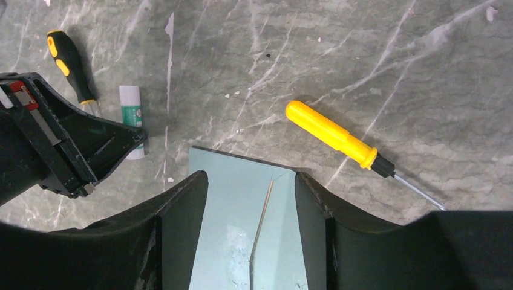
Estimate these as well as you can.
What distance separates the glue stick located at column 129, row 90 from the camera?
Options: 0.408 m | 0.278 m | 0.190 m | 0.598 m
0.278 m
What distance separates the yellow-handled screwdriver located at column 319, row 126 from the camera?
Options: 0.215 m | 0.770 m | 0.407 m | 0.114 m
0.215 m
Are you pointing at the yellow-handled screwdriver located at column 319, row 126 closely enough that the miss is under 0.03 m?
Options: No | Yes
No
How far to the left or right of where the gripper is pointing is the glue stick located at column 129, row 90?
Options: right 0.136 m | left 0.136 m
left 0.136 m
